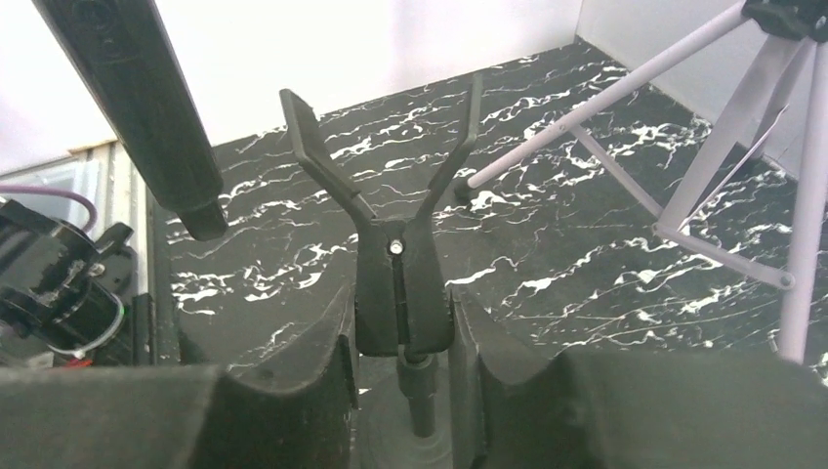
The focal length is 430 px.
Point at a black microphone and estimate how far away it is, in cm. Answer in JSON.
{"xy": [110, 33], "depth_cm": 14.0}
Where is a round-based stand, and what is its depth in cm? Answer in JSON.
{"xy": [392, 448], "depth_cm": 33.4}
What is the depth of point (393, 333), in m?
0.12
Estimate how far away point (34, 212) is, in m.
0.32
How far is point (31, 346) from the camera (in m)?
0.40
